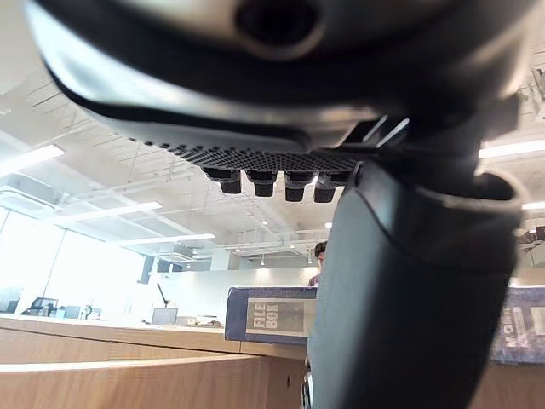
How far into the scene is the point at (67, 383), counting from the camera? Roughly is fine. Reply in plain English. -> The camera is 0.12 metres from the point at (67, 383).
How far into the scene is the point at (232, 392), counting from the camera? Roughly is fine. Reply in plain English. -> The camera is 0.20 metres from the point at (232, 392).
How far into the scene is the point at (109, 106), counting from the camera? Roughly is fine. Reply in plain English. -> The camera is 0.05 metres from the point at (109, 106).
